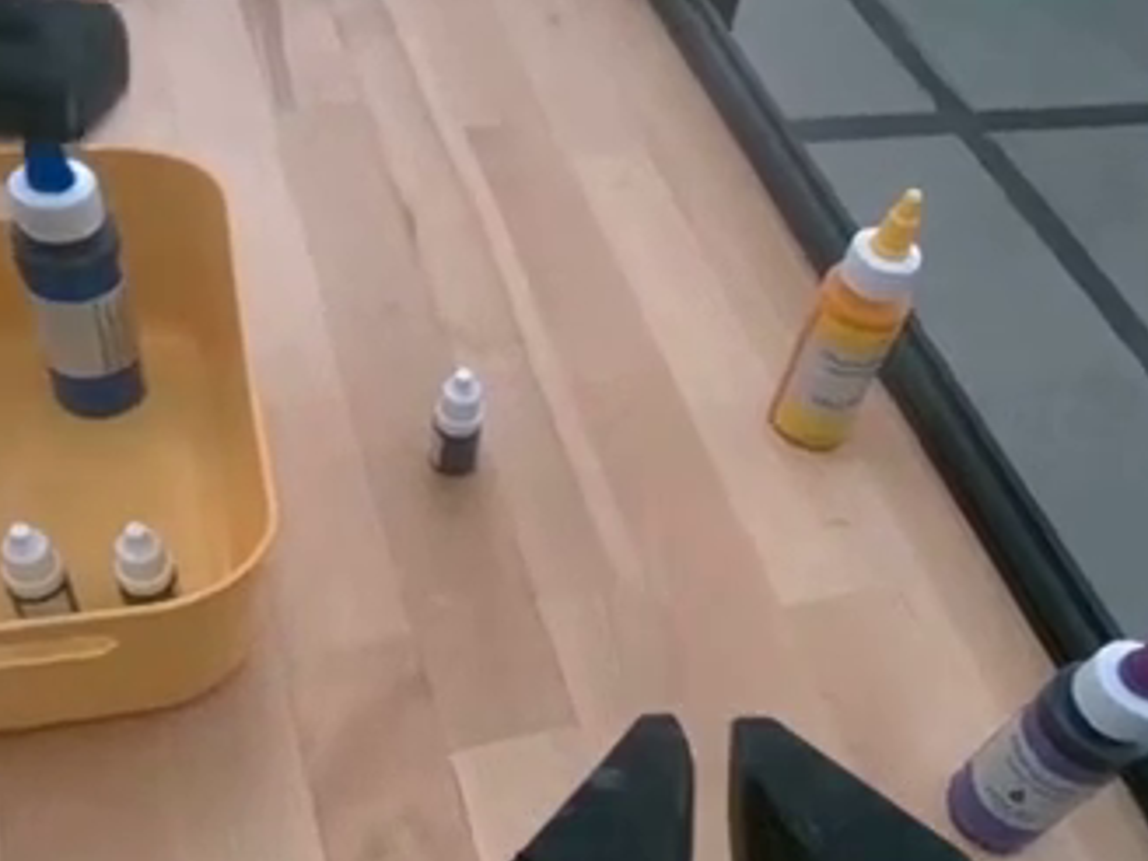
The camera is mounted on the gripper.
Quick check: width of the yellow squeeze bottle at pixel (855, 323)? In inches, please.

Approximately 1.4 inches.

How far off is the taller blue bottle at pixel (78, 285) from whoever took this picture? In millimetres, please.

Approximately 387 millimetres.

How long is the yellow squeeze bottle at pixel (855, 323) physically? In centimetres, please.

Approximately 11.3 centimetres.

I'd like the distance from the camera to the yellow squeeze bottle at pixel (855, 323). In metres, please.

Approximately 0.441 metres.

